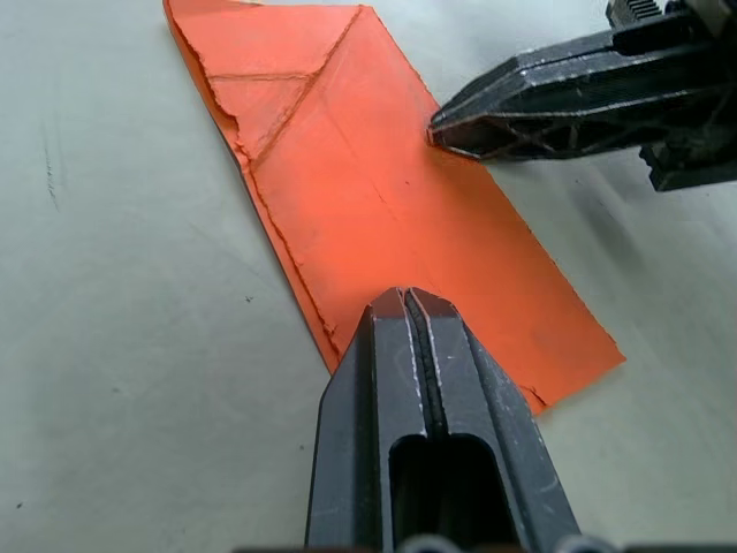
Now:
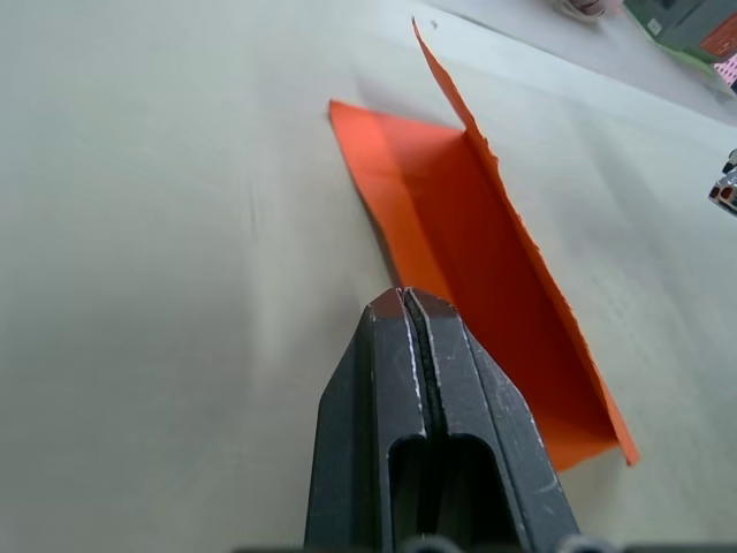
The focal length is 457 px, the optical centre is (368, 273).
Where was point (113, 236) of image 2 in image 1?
out of view
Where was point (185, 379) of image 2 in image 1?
out of view
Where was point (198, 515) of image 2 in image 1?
out of view
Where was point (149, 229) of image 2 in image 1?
out of view
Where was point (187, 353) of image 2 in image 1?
out of view
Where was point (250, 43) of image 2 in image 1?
out of view
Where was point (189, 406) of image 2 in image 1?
out of view
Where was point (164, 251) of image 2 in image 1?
out of view
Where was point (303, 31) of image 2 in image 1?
out of view
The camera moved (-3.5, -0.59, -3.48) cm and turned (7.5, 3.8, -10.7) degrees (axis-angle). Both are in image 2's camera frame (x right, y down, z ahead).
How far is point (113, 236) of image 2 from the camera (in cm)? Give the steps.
Same point in image 1: out of view, so can't triangulate
Depth by eye: about 10.8 cm
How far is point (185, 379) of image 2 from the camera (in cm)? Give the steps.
Same point in image 1: out of view, so can't triangulate
Depth by eye: about 9.7 cm
